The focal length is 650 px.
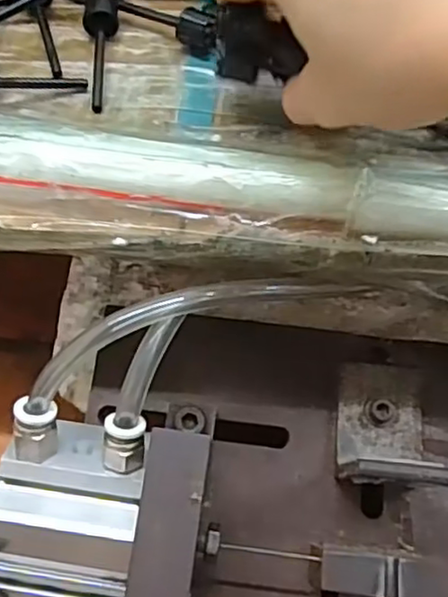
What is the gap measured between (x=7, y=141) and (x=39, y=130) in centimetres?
1.2

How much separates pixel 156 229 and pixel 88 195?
0.03 metres

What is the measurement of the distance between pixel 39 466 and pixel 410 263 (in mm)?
145

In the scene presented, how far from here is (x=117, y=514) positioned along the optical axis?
21.7cm

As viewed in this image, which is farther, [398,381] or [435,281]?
[398,381]

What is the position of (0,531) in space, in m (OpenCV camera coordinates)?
(-0.074, 0.077, 0.214)

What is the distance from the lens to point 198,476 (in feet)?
0.69

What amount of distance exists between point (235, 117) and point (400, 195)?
79mm

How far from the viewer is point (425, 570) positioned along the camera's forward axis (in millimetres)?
241

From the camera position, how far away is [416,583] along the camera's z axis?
24.0 cm

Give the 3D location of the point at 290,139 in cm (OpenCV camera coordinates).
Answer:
(2.5, -6.1, 25.2)

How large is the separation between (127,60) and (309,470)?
0.629 ft

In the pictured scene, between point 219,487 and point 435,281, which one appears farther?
point 219,487

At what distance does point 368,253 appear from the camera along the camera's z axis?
0.23 meters

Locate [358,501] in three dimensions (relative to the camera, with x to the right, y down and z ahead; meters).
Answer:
(0.056, 0.084, 0.276)

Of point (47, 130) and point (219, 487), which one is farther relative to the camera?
point (219, 487)

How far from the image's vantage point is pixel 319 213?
220 mm

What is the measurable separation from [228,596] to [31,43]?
249 mm

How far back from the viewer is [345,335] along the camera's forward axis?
29.6 centimetres

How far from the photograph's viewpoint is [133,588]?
0.20m

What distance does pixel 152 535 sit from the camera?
20.5 cm
